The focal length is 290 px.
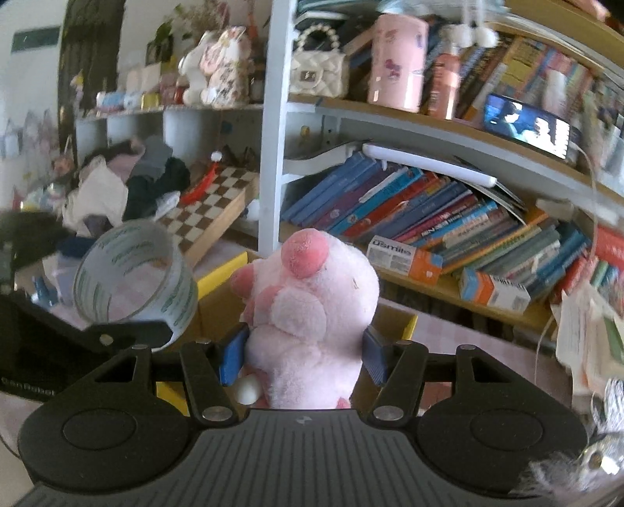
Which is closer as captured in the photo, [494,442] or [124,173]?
[494,442]

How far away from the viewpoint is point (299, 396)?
108mm

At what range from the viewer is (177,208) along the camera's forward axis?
22.89 inches

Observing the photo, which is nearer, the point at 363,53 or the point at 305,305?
the point at 305,305

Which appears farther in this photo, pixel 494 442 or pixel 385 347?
pixel 385 347

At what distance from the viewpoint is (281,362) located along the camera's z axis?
110mm

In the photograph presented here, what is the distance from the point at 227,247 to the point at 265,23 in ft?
2.00

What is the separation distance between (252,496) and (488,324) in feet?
2.18

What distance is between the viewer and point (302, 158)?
21.52 inches

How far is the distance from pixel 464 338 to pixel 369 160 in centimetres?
37.4

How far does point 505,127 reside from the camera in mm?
334

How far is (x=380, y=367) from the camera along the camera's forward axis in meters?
0.10

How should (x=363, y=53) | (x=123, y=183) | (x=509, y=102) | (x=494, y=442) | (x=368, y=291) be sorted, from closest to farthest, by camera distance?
(x=494, y=442)
(x=368, y=291)
(x=509, y=102)
(x=363, y=53)
(x=123, y=183)

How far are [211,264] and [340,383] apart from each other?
491 mm

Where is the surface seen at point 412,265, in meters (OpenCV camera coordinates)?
(0.200, 0.010, 0.509)

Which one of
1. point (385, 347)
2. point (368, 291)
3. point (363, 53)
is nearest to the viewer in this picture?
point (385, 347)

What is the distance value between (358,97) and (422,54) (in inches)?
6.03

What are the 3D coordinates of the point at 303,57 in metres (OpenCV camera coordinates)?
(0.000, -0.359, 0.425)

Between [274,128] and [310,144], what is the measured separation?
212mm

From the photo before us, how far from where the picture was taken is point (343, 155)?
0.51 metres

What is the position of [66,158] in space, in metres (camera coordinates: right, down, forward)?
(-1.785, -0.768, 1.557)

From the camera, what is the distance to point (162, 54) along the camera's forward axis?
2.691ft

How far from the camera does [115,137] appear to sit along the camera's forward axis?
878 millimetres
